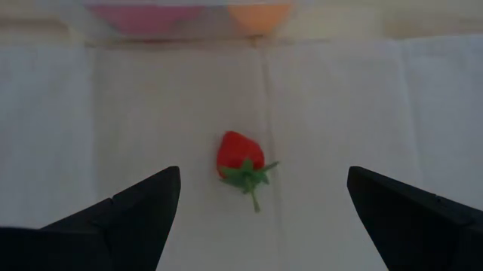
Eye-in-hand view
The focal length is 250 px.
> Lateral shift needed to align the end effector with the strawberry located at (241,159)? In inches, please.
left: 0.5 in
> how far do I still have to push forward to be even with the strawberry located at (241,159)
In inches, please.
approximately 1.6 in
